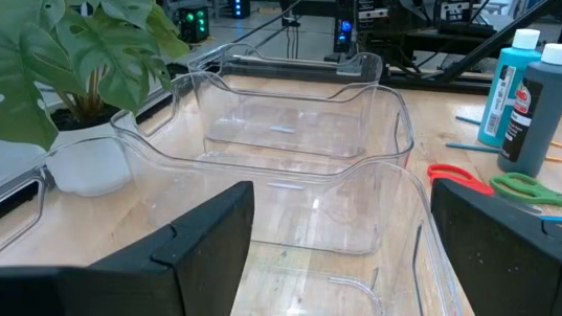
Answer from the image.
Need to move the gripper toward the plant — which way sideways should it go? left
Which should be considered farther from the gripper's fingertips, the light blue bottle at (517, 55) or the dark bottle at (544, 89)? the light blue bottle
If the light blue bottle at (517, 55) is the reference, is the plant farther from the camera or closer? closer
